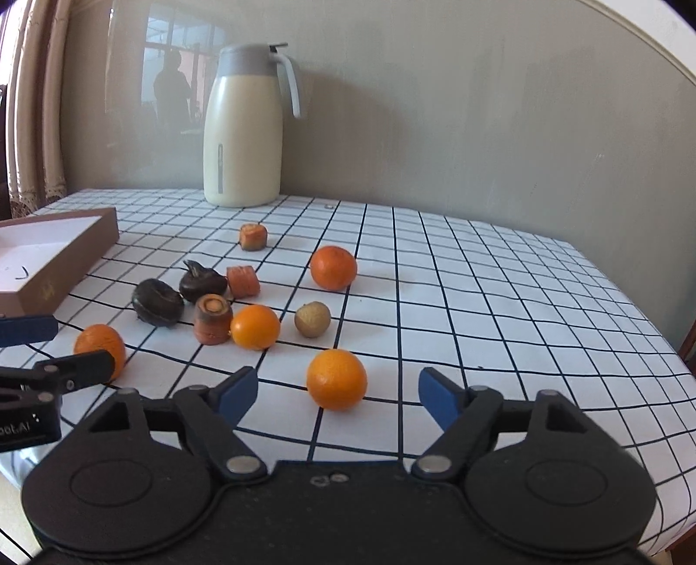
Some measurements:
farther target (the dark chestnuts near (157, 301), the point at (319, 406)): The dark chestnuts near (157, 301)
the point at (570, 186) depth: 50.6 centimeters
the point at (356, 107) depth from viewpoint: 50.7 centimeters
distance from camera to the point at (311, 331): 23.1 centimeters
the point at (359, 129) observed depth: 52.6 centimeters
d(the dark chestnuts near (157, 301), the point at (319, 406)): 14.5 centimeters
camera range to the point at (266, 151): 46.4 centimeters
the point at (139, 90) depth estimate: 50.6 centimeters
